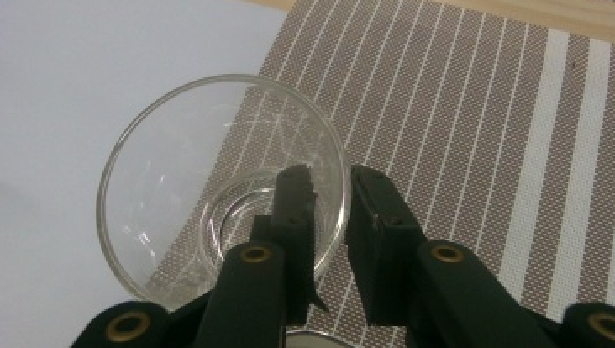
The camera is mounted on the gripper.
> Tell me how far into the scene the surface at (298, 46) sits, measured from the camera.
That's 22.1 centimetres.
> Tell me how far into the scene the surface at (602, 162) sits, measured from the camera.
That's 19.0 centimetres.
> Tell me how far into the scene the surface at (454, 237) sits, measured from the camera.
That's 17.9 centimetres.
